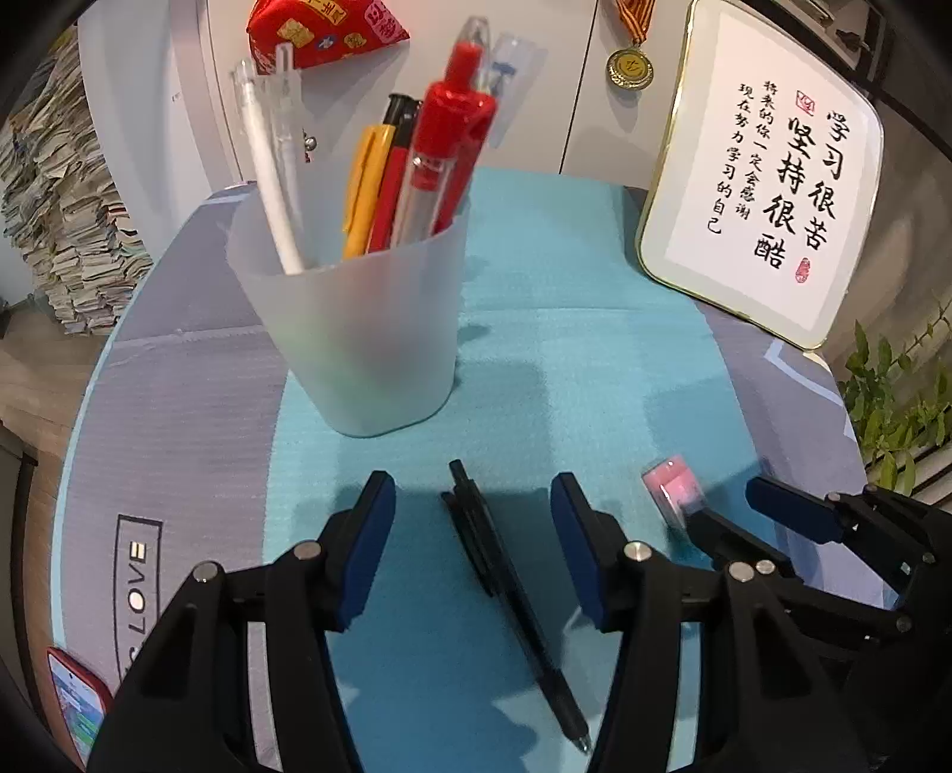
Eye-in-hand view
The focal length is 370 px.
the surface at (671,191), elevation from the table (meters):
0.059
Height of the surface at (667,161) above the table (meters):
0.076
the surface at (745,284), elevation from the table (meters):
0.025
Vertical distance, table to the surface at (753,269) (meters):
0.037
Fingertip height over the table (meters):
0.015
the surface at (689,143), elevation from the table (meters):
0.094
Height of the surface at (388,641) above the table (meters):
0.000
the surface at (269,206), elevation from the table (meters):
0.089
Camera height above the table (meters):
0.145
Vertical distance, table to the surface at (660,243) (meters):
0.026
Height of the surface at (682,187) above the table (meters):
0.064
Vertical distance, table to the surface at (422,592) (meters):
0.000
